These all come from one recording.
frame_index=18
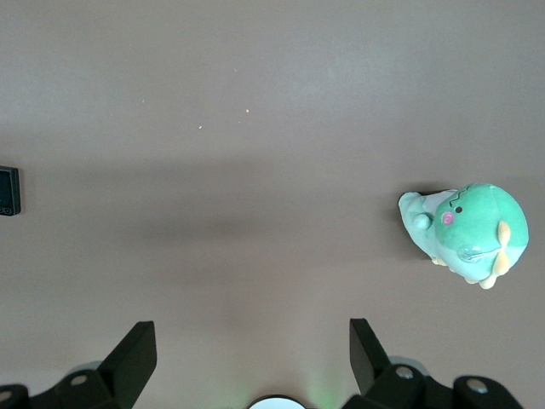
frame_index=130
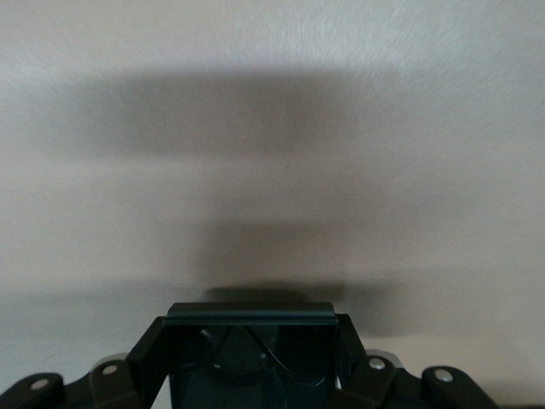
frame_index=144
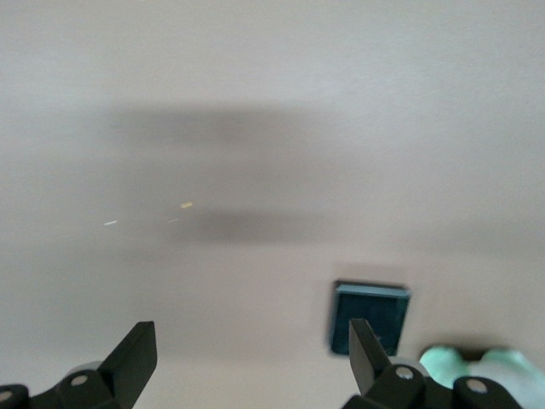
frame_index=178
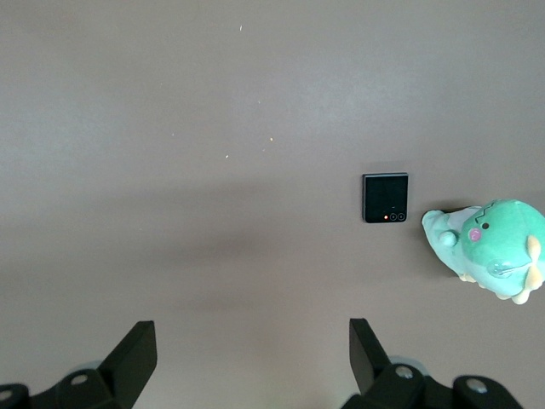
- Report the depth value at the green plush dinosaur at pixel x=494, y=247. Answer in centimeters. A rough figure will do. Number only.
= 41
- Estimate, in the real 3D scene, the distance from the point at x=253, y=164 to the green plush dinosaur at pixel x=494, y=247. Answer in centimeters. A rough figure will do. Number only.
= 37
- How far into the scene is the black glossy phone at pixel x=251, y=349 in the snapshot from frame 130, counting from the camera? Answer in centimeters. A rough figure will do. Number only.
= 14
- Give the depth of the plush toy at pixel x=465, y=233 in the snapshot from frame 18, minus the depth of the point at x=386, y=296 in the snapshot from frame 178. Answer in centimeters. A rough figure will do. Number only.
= -20
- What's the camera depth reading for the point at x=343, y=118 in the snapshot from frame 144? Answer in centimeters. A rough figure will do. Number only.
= 29
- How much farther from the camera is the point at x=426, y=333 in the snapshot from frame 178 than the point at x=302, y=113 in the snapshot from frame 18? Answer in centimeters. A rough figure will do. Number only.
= 8
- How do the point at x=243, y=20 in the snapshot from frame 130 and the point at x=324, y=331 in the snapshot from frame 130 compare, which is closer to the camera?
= point at x=243, y=20 in the snapshot from frame 130
